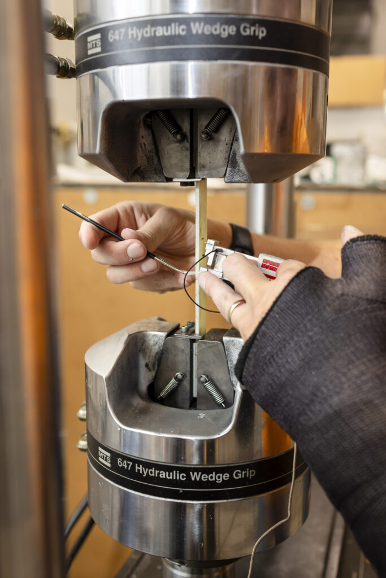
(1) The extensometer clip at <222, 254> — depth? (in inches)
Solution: around 27.4 in
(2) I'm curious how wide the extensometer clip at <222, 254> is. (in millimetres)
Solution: around 27 mm
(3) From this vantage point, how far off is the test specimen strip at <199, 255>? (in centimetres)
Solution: around 70.2 cm
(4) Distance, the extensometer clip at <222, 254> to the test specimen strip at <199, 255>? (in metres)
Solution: around 0.021 m
